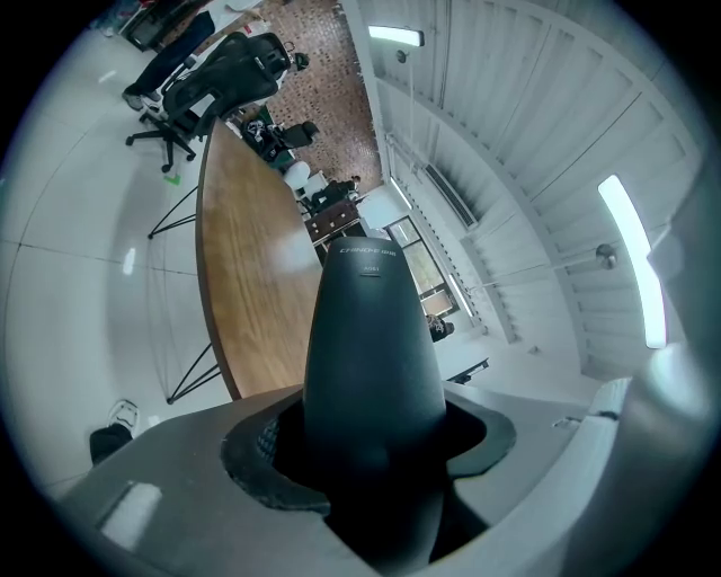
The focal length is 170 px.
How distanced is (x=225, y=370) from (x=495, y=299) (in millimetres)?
3616

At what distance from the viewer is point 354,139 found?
304.4 centimetres

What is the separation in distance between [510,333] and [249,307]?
3877 millimetres

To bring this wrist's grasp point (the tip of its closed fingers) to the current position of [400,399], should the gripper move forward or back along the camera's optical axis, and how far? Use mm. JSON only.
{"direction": "back", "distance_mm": 29}

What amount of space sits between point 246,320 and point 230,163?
0.502 m

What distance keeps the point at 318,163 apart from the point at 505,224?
3.900 meters

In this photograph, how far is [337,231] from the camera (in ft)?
6.187

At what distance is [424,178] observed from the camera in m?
2.646

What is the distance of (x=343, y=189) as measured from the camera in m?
3.087

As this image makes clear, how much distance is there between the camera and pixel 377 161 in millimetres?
3889

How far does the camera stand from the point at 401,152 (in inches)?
113.04

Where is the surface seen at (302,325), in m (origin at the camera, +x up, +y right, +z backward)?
(-0.093, -0.159, -0.424)

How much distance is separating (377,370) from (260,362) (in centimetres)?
26.4

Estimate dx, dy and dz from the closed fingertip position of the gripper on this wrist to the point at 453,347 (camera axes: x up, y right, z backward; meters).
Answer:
(-1.479, 2.352, -3.934)

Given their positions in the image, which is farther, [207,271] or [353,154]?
[353,154]

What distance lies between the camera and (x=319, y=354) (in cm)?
8.4

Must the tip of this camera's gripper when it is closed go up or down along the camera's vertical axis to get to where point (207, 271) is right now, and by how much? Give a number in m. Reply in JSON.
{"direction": "up", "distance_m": 0.084}

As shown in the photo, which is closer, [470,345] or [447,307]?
[470,345]

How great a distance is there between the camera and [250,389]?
0.206 meters

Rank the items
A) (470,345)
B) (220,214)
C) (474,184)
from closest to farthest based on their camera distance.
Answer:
(220,214), (474,184), (470,345)

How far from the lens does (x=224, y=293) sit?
0.243 m

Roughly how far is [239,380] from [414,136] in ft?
12.918

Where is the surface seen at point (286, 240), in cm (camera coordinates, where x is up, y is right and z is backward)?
(17.1, -26.8, -55.2)

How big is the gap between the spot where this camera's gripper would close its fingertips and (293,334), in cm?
31.9

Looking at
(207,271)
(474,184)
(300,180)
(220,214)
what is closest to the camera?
(207,271)

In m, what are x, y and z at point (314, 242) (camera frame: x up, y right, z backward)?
(0.540, -0.562, -1.885)

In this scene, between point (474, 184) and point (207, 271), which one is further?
point (474, 184)
